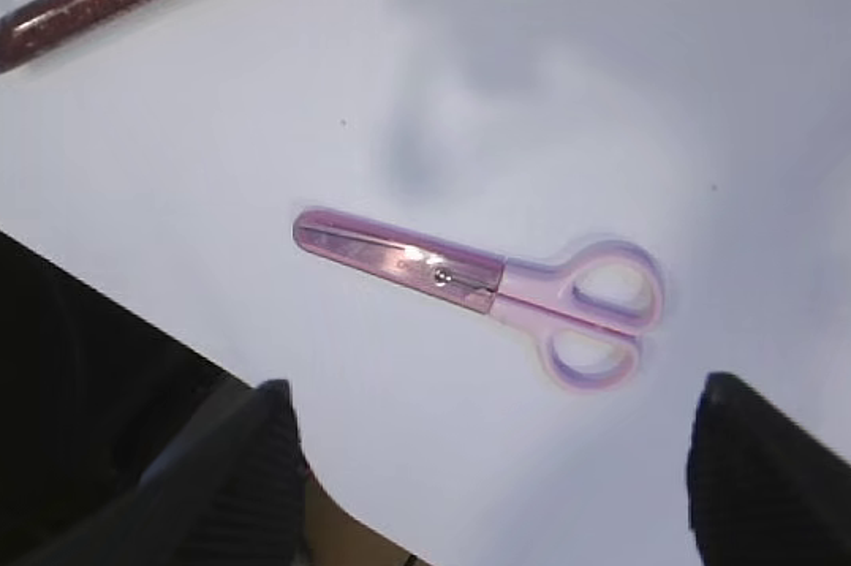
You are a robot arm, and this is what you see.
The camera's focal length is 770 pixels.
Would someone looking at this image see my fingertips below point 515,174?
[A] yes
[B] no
A
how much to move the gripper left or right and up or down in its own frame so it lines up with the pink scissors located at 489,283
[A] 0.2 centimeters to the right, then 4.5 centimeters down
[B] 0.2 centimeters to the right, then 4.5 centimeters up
A
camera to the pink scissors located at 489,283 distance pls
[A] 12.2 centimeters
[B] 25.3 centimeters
B
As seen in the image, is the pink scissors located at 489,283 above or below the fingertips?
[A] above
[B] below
A
